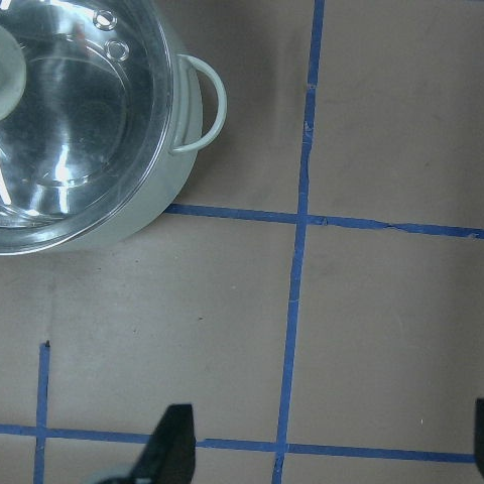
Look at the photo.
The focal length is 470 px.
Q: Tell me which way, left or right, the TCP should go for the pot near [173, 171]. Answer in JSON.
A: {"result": "left"}
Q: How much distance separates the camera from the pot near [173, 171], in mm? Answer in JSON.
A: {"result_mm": 383}
